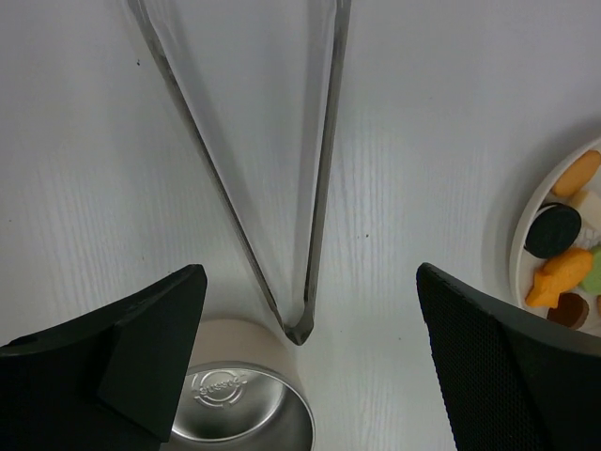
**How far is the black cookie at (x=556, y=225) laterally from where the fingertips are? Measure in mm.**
194 mm right.

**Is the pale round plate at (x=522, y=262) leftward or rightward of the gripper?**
Right.

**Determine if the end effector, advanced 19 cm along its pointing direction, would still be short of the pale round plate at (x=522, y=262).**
No.

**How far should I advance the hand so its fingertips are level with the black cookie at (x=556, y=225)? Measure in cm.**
10.3 cm.

